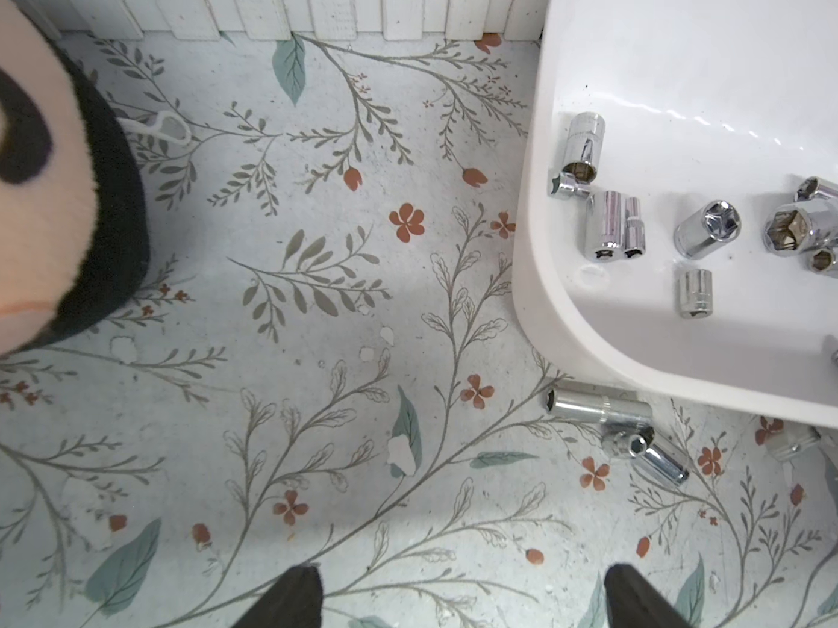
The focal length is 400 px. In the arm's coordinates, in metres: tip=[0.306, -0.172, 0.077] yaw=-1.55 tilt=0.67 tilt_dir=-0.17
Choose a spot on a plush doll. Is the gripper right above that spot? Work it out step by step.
Plush doll: pixel (35, 239)
Spot straight below the gripper: (446, 523)
Offset right in the picture ≈ -0.109 m
Offset up in the picture ≈ 0.079 m
Picture right, in the arm's axes = (cos(yaw), sin(yaw)) = (cos(-1.55), sin(-1.55)) = (0.021, -1.000)
Picture up, in the arm's axes = (-sin(yaw), cos(yaw)) = (1.000, 0.021)
Move = offset right × picture right + offset up × picture up = -0.109 × (0.021, -1.000) + 0.079 × (1.000, 0.021) = (0.077, 0.111) m
New position = tip + move = (0.306, -0.172) + (0.077, 0.111) = (0.383, -0.061) m
Distance to move = √(0.077² + 0.111²) = 0.135 m
Lined up (within 0.02 m)? 0.135 ≥ 0.02, so no
